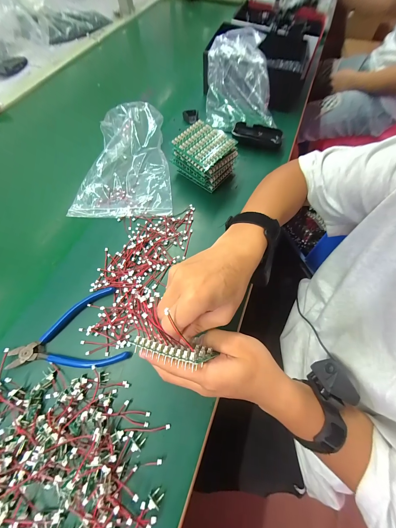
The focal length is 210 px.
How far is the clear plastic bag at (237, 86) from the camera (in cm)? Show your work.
Edge pixels: (230, 30), (230, 132)
Physical size across the view ≈ 23.1 cm
Size in the image = 132 - 30 = 102 px
Depth = focal length × physical size / size in the image = 210 × 23.1 / 102 = 47.6 cm
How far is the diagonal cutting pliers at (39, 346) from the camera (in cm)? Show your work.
Edge pixels: (5, 368), (114, 288)
Physical size across the view ≈ 18.2 cm
Size in the image = √((114 - 5)² + (368 - 288)²) = 135 px
Depth = focal length × physical size / size in the image = 210 × 18.2 / 135 = 28.3 cm
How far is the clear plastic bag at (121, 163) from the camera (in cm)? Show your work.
Edge pixels: (120, 104), (119, 217)
Physical size across the view ≈ 21.0 cm
Size in the image = √((120 - 119)² + (217 - 104)²) = 113 px
Depth = focal length × physical size / size in the image = 210 × 21.0 / 113 = 39.0 cm
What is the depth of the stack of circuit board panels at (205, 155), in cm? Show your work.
Edge pixels: (178, 135), (230, 174)
Physical size across the view ≈ 12.2 cm
Size in the image = √((230 - 178)² + (174 - 135)²) = 65 px
Depth = focal length × physical size / size in the image = 210 × 12.2 / 65 = 39.4 cm
